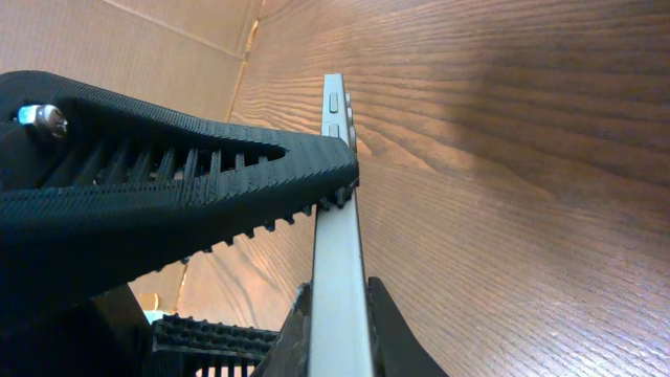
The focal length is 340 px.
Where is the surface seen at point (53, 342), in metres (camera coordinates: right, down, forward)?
(-0.075, 0.042, 0.091)

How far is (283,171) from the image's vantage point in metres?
0.06

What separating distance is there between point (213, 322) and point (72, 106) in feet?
1.84

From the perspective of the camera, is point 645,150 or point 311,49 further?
point 311,49

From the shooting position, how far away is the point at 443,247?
0.741 feet

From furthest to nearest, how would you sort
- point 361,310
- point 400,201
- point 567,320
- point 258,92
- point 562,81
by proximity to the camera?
1. point 258,92
2. point 400,201
3. point 562,81
4. point 567,320
5. point 361,310

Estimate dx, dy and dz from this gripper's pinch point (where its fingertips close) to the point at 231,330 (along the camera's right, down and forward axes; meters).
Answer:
(-0.041, 0.024, 0.043)

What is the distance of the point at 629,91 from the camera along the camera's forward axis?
0.16 m

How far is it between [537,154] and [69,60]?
2.327 feet

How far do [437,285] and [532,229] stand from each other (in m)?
0.07

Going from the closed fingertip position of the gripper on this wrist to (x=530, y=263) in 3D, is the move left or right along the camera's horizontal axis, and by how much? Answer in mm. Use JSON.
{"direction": "right", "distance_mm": 106}

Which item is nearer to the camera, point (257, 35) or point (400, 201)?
point (400, 201)

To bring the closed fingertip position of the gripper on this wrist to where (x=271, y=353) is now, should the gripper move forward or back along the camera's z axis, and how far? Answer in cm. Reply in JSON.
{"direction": "back", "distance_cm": 2.8}

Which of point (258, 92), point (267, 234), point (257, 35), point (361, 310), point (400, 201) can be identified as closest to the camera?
point (361, 310)

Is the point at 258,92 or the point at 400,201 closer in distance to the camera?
the point at 400,201

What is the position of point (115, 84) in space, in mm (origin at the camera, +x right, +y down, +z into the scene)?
(-395, -187, 615)

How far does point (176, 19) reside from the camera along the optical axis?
2.076 ft

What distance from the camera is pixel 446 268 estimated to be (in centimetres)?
22.0

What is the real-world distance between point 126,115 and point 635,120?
0.20 metres

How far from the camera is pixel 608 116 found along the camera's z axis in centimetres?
16.4

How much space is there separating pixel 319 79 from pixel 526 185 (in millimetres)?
293

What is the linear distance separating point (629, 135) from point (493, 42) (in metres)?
0.11

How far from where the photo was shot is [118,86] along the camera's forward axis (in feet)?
2.03

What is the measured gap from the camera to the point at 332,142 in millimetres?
72

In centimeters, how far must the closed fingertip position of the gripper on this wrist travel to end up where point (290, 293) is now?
29.5

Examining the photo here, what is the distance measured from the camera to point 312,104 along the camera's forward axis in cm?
42.2

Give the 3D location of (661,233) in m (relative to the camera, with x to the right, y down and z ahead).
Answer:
(0.137, 0.019, 0.140)
